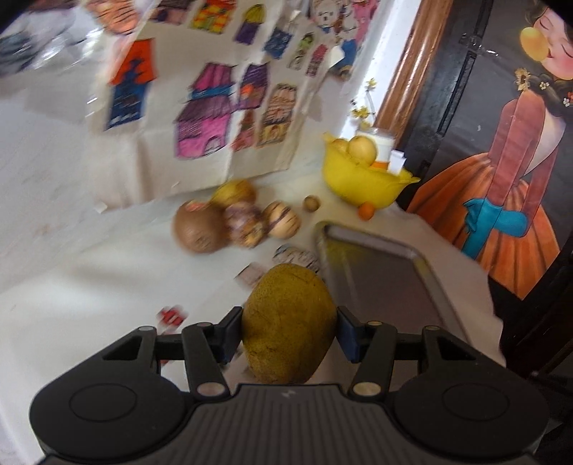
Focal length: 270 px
**Question:** Where in the image do you see the yellow bowl, and how far from the camera (in cm)?
**Answer:** <365, 181>, 46.0 cm

**Question:** Guess how far the metal tray at <387, 283> is from the lens. [cm]
**Answer:** 34.3 cm

**Question:** Determine the distance from the small orange at <366, 211> to pixel <301, 338>. [cm]
**Answer:** 40.2 cm

